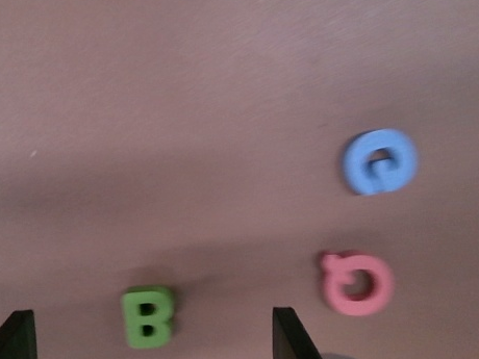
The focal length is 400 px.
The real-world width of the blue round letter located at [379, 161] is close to 3 centimetres.
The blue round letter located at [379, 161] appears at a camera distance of 19 centimetres.
